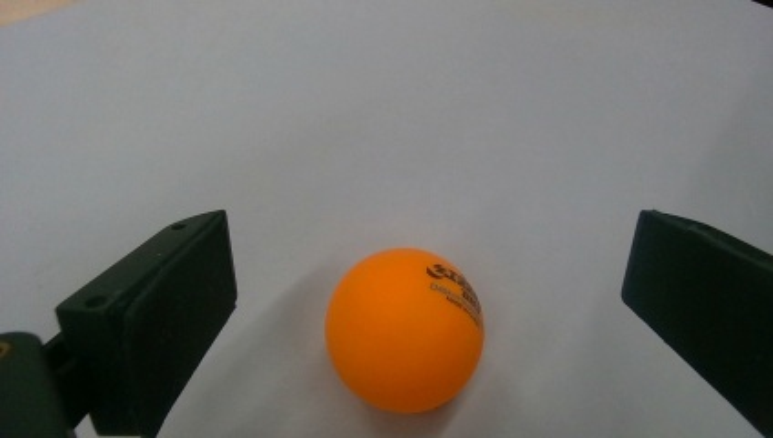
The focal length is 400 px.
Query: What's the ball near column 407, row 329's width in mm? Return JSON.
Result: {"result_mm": 38}
